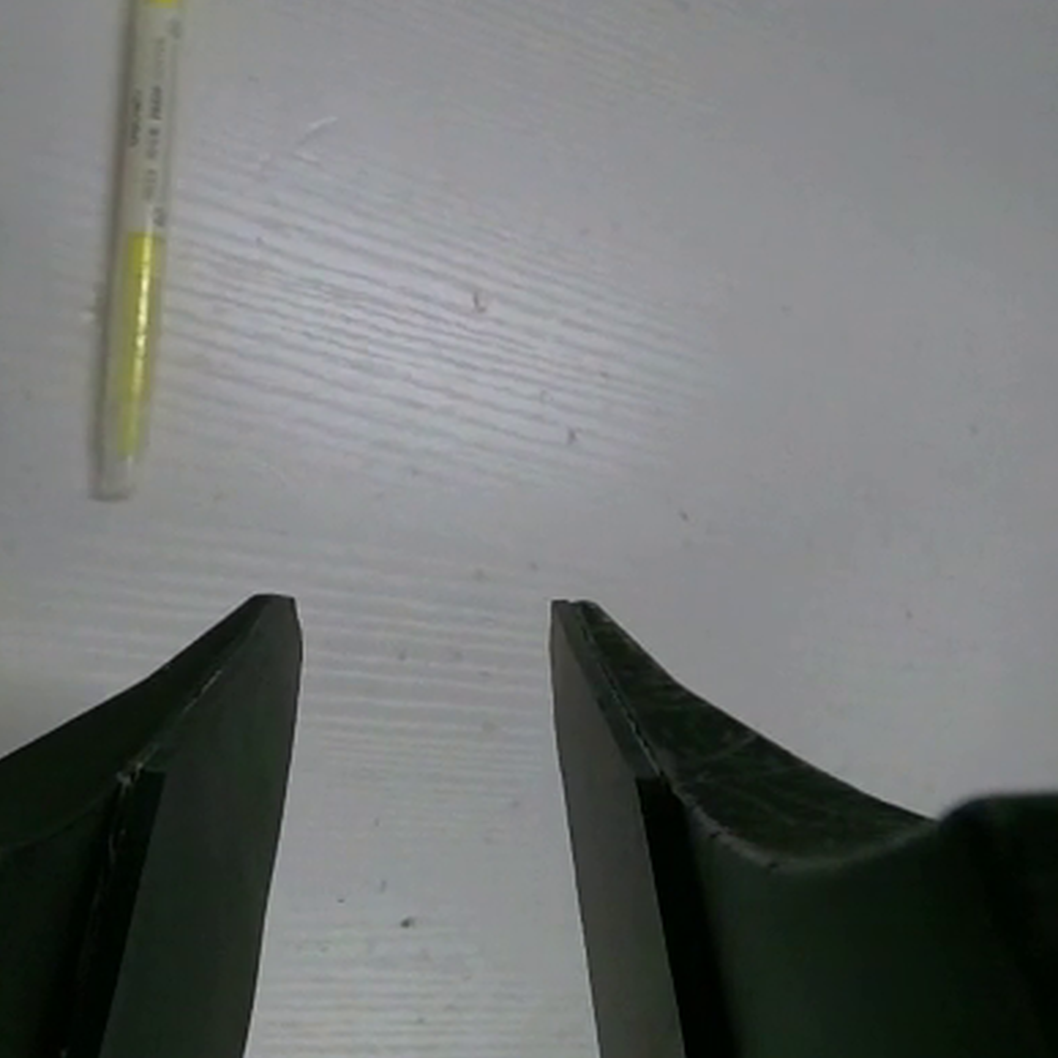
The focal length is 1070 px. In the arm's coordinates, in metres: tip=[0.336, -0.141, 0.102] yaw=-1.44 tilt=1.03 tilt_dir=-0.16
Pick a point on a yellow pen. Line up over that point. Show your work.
Yellow pen: at (143, 208)
Going straight down, the gripper lands at: (254, 608)
Gap right in the image ≈ -0.026 m
Gap up in the image ≈ 0.084 m
Image right, in the arm's axes = (cos(yaw), sin(yaw)) = (cos(-1.44), sin(-1.44)) = (0.130, -0.991)
Image up, in the arm's axes = (-sin(yaw), cos(yaw)) = (0.991, 0.130)
Move = gap right × image right + gap up × image up = -0.026 × (0.130, -0.991) + 0.084 × (0.991, 0.130) = (0.080, 0.037) m
Goal = tip + move = (0.336, -0.141) + (0.080, 0.037) = (0.416, -0.104) m
Length of the move = √(0.080² + 0.037²) = 0.088 m
Lined up before moving (within 0.02 m)? 0.088 ≥ 0.02, so no
